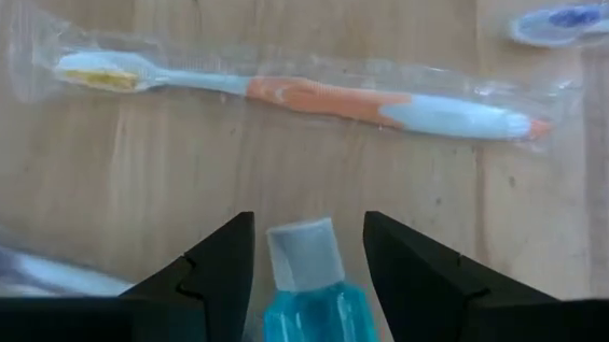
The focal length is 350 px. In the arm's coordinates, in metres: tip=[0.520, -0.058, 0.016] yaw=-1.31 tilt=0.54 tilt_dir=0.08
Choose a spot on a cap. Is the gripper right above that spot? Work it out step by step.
Cap: at (302, 255)
Going straight down, the gripper lands at: (306, 223)
Offset right in the picture ≈ -0.002 m
Offset up in the picture ≈ -0.010 m
Picture right, in the arm's axes = (cos(yaw), sin(yaw)) = (cos(-1.31), sin(-1.31)) = (0.258, -0.966)
Picture up, in the arm's axes = (-sin(yaw), cos(yaw)) = (0.966, 0.258)
Move = offset right * picture right + offset up * picture up = -0.002 * (0.258, -0.966) + (-0.010) * (0.966, 0.258) = (-0.010, -0.001) m
Target = tip + move = (0.520, -0.058) + (-0.010, -0.001) = (0.510, -0.059) m
Distance to move = sqrt((-0.010)^2 + (-0.001)^2) = 0.010 m
Lined up (within 0.02 m)? 0.010 < 0.02, so yes
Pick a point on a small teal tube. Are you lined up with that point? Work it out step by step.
Small teal tube: at (310, 310)
Going straight down, the gripper lands at: (306, 223)
Offset right in the picture ≈ 0.001 m
Offset up in the picture ≈ -0.025 m
Picture right, in the arm's axes = (cos(yaw), sin(yaw)) = (cos(-1.31), sin(-1.31)) = (0.258, -0.966)
Picture up, in the arm's axes = (-sin(yaw), cos(yaw)) = (0.966, 0.258)
Move = offset right * picture right + offset up * picture up = 0.001 * (0.258, -0.966) + (-0.025) * (0.966, 0.258) = (-0.024, -0.007) m
Target = tip + move = (0.520, -0.058) + (-0.024, -0.007) = (0.496, -0.065) m
Distance to move = sqrt((-0.024)^2 + (-0.007)^2) = 0.025 m
Lined up (within 0.02 m)? 0.025 >= 0.02, so no
